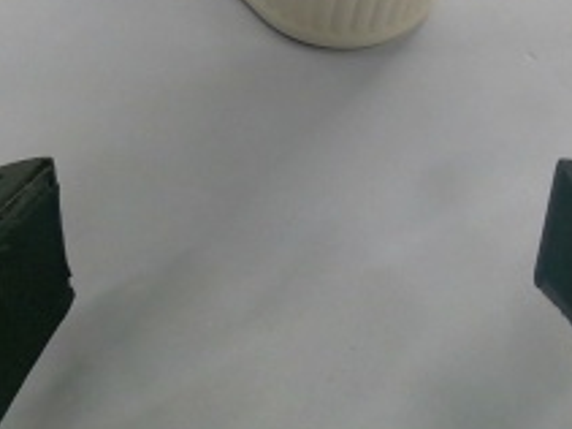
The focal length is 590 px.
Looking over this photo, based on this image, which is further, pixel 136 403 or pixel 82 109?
pixel 82 109

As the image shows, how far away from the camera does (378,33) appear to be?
0.498 ft

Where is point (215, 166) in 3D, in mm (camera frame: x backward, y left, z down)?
(-137, 17, -11)

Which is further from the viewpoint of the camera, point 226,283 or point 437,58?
point 437,58

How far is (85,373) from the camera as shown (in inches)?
4.47

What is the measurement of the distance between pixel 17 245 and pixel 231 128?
7.0 centimetres

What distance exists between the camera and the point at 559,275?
96 millimetres

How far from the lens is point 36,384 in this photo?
4.40 inches

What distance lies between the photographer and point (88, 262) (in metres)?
0.124

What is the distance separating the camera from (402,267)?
12.9cm

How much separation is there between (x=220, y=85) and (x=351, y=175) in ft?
0.132

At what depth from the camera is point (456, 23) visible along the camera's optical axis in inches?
6.45

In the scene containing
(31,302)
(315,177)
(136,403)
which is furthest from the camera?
(315,177)

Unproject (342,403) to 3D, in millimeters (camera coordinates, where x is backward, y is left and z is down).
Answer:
(-115, -11, 36)

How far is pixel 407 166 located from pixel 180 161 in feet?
0.177

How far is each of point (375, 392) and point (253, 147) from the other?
61 millimetres

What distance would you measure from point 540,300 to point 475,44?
72 mm

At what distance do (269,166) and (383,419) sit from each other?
60 millimetres

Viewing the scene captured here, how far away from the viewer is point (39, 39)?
0.491 feet

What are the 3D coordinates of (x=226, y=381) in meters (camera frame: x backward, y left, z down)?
(-0.115, 0.012, 0.032)

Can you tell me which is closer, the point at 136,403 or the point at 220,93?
the point at 136,403

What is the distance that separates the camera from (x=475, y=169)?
0.142 m

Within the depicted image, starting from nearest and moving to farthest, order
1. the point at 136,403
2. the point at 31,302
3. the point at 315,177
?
1. the point at 31,302
2. the point at 136,403
3. the point at 315,177
